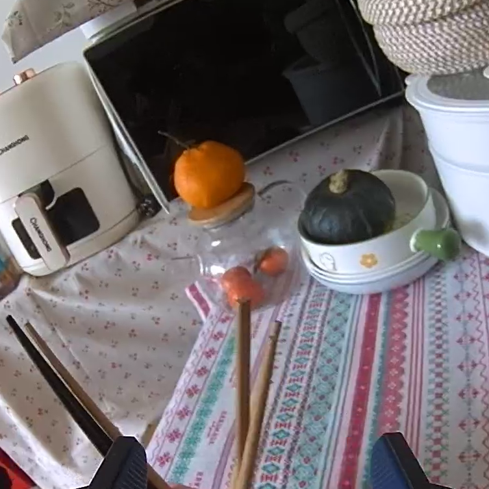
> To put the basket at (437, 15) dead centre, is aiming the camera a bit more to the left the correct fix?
No
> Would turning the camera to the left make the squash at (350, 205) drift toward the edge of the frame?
Yes
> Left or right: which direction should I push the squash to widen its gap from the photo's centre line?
Right
